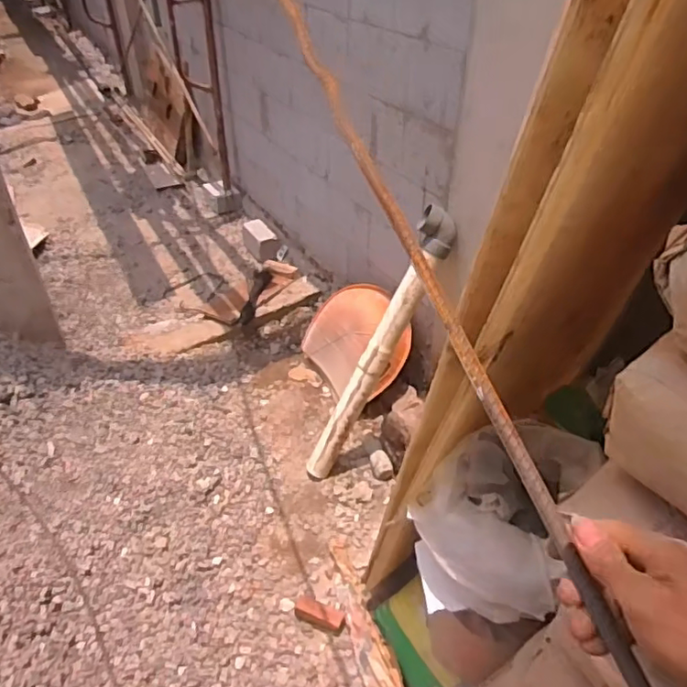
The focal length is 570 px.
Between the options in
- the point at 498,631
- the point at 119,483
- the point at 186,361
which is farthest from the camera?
the point at 186,361

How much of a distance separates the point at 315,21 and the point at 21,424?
1690 millimetres

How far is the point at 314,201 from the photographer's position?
8.361ft

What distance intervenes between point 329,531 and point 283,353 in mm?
951

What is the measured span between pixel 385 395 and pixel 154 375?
0.908m

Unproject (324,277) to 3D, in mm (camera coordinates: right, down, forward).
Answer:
(-96, -324, 2738)

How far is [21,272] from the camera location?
1.859m

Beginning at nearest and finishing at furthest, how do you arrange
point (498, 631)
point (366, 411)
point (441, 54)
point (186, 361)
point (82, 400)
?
1. point (498, 631)
2. point (441, 54)
3. point (82, 400)
4. point (366, 411)
5. point (186, 361)

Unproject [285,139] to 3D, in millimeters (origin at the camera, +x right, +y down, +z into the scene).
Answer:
(-274, -948, 2598)

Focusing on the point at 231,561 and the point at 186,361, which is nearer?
the point at 231,561

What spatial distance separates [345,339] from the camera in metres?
2.097

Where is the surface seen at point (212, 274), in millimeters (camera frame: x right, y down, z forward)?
(-680, -358, 2878)

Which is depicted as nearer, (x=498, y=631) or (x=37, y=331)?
(x=498, y=631)

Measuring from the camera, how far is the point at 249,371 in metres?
2.379

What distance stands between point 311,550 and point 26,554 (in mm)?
764

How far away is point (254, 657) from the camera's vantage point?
143.7 cm

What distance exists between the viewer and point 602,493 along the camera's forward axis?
61.1 centimetres

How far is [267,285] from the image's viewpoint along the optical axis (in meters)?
2.751

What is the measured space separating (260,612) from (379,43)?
5.399ft

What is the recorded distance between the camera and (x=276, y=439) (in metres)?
2.032

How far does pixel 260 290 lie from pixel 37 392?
117.1 centimetres

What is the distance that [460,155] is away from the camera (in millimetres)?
1509

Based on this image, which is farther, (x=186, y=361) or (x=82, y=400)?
(x=186, y=361)
